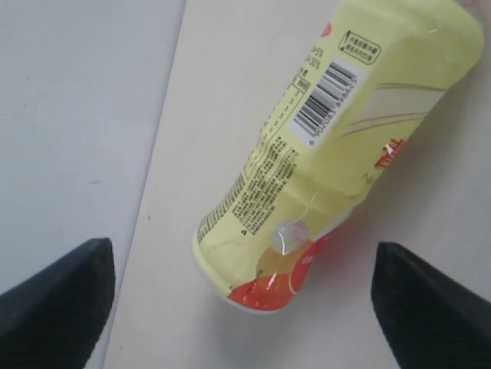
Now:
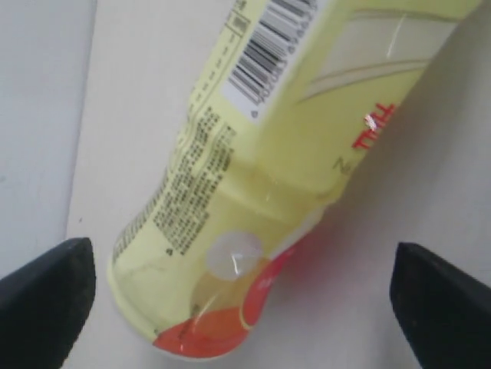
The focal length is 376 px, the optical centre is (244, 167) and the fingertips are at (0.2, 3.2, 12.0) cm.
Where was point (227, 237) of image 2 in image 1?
[285, 223]
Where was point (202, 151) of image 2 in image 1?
[273, 165]
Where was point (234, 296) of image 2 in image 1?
[286, 266]
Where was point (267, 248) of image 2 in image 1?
[312, 233]
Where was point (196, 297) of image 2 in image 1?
[260, 265]
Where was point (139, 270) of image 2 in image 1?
[220, 245]
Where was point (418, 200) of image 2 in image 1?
[419, 209]
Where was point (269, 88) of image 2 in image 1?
[322, 127]
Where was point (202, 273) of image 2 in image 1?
[266, 248]
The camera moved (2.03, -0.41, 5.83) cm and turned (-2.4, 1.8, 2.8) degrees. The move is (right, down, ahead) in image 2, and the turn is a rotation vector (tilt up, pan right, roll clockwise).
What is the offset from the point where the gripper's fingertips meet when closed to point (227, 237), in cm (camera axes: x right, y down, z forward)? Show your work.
In image 1: (285, 223)
Lens distortion: small
Corrected for the turn = (285, 223) rotated by (2.4, -1.8, -2.8) degrees = (275, 205)
Parallax in x = 275 - 227 = 48 px
Pixels from centre = 275 - 244 = 31 px
Depth = (focal length * move right - pixels from centre * move ahead) / parallax = (376 * 2.03 - 31 * 5.83) / 48 = (763.28 - 180.73) / 48 = 582.55 / 48 = 12.1 cm
Right of the camera = (x - centre x) * depth / focal length = (227 - 244) * 12.1 / 376 = -0.5 cm
Down from the camera = (y - centre y) * depth / focal length = (237 - 167) * 12.1 / 376 = 2.3 cm
From the fingertips = (right, down, depth) - fingertips = (-0.5, 2.3, 12.1) - (0.2, 3.2, 12.0) = (-0.7, -0.9, 0.1) cm
Would closing now pinch that exact spot? yes
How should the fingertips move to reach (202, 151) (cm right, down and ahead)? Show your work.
In image 1: (273, 165)
Lens distortion: small
Corrected for the turn = (273, 165) rotated by (2.4, -1.8, -2.8) degrees = (261, 148)
Parallax in x = 261 - 202 = 59 px
Pixels from centre = 261 - 244 = 17 px
Depth = (focal length * move right - pixels from centre * move ahead) / parallax = (376 * 2.03 - 17 * 5.83) / 59 = (763.28 - 99.11) / 59 = 664.17 / 59 = 11.3 cm
Right of the camera = (x - centre x) * depth / focal length = (202 - 244) * 11.3 / 376 = -1.3 cm
Down from the camera = (y - centre y) * depth / focal length = (151 - 167) * 11.3 / 376 = -0.5 cm
From the fingertips = (right, down, depth) - fingertips = (-1.3, -0.5, 11.3) - (0.2, 3.2, 12.0) = (-1.5, -3.7, -0.7) cm
Would closing now pinch that exact spot? no
